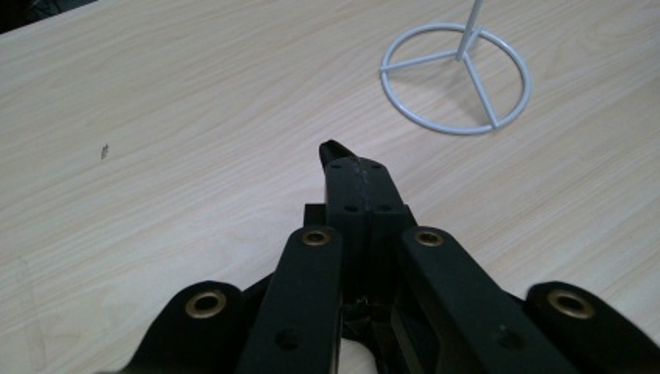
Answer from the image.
What is the depth value of pixel 7,237?
Seen from the camera, pixel 7,237 lies at a depth of 27 centimeters.
What is the depth value of pixel 402,150?
Seen from the camera, pixel 402,150 lies at a depth of 29 centimeters.
What is the depth value of pixel 394,284?
Seen from the camera, pixel 394,284 lies at a depth of 9 centimeters.
What is the depth value of pixel 45,251?
Seen from the camera, pixel 45,251 lies at a depth of 26 centimeters.
